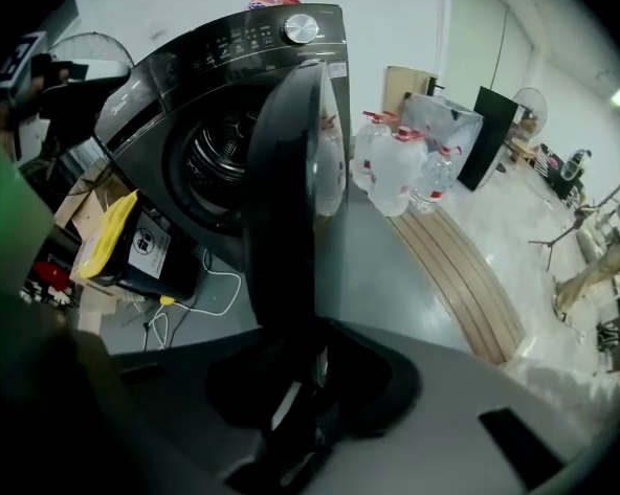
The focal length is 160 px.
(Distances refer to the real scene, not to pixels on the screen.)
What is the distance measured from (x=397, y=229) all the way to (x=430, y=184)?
395mm

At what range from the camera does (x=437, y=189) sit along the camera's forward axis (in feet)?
2.791

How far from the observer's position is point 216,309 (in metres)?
0.725

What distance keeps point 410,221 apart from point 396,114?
0.972 m

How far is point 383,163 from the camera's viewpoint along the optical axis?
0.737 m

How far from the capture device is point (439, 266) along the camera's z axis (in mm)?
766

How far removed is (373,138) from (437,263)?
806 mm

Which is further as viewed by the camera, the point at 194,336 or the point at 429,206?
the point at 429,206

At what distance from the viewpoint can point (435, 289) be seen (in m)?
0.700

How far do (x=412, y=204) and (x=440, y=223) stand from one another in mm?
250

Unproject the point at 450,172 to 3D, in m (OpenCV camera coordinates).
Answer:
(0.896, -0.475, 0.745)

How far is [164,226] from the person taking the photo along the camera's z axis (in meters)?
0.949

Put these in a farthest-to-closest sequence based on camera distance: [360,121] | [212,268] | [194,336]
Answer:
1. [360,121]
2. [212,268]
3. [194,336]

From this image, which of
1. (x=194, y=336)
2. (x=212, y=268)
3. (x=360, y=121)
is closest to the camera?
(x=194, y=336)

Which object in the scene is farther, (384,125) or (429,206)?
(429,206)

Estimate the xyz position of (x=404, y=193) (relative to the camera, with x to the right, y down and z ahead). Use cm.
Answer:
(54.9, -31.4, 80.8)

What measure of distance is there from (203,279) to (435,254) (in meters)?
1.378

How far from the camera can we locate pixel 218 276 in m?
0.817

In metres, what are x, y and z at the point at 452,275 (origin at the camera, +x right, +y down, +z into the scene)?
(0.827, 0.169, 0.727)

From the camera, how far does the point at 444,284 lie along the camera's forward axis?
706mm

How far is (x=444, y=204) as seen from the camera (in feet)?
3.516

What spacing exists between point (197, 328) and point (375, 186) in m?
1.269

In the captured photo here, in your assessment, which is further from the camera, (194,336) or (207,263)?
(207,263)
